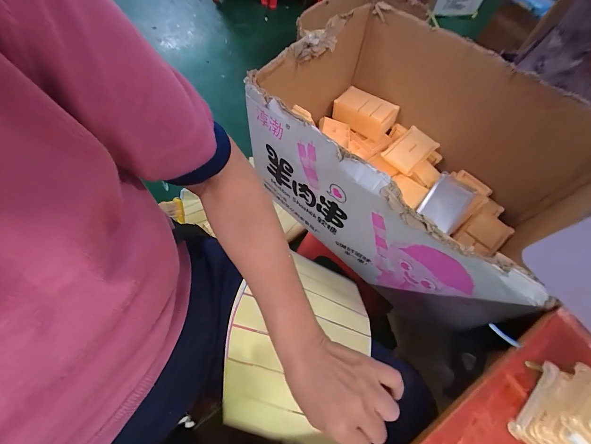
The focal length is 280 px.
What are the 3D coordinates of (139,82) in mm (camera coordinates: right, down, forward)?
(-101, -90, 181)

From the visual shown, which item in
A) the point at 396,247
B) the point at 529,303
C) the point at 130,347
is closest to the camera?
the point at 130,347

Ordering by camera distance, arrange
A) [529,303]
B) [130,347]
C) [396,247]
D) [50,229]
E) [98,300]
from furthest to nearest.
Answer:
1. [396,247]
2. [529,303]
3. [130,347]
4. [98,300]
5. [50,229]

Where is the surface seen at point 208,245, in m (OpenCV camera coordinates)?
(-0.124, 0.034, 0.398)

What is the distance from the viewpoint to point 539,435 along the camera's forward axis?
0.235 meters

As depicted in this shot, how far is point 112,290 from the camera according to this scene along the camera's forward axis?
7.07 inches

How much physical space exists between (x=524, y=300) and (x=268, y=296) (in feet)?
0.974

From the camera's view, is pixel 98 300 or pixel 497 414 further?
pixel 497 414

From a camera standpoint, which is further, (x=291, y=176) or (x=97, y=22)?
(x=291, y=176)

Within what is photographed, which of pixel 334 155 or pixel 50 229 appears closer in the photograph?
pixel 50 229

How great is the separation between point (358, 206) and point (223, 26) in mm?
1735

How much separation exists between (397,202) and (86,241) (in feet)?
1.050

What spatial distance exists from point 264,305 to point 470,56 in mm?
609

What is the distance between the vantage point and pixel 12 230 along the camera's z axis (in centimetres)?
13.6

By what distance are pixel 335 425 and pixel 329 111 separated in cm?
68.4

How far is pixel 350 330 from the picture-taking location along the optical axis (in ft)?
1.120

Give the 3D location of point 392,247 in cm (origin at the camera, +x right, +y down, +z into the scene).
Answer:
(15.2, 4.0, 43.6)

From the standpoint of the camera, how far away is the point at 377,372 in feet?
0.884

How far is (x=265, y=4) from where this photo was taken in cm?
156.5

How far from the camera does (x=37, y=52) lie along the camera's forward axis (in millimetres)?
122

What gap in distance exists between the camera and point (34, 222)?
14.0 centimetres

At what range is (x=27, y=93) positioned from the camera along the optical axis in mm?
120

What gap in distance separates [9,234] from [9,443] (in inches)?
5.30
